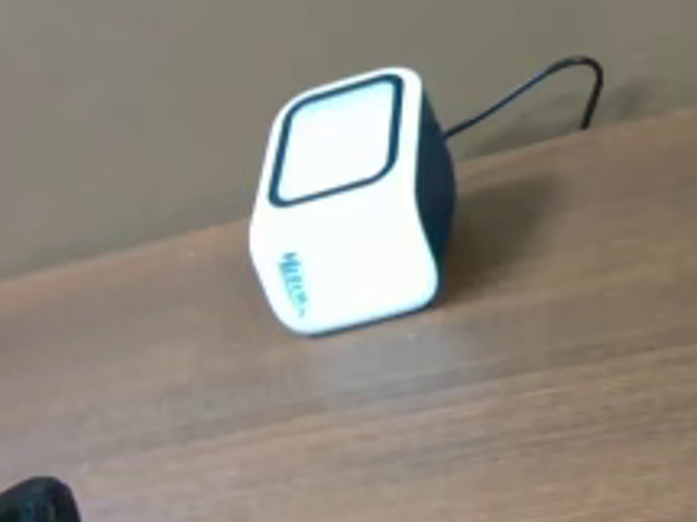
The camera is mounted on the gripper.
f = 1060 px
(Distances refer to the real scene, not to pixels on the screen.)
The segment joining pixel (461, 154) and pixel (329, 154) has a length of 0.154 metres.
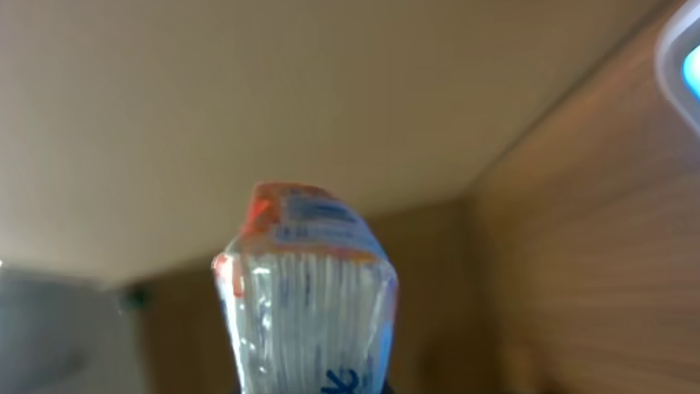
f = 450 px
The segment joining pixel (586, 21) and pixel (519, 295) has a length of 0.470 metres.
